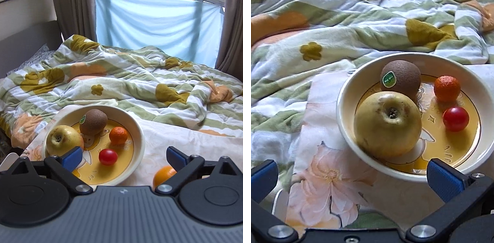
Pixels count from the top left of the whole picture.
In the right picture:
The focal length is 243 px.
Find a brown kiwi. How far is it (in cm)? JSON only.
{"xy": [400, 77], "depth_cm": 28.7}
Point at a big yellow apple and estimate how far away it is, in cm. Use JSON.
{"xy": [387, 128], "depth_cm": 22.2}
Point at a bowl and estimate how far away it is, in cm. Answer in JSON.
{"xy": [489, 103], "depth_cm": 26.6}
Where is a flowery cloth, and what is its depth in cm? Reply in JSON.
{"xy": [325, 172], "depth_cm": 25.8}
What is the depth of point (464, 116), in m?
0.26
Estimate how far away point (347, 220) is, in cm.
22.1
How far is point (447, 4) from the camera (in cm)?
85.3
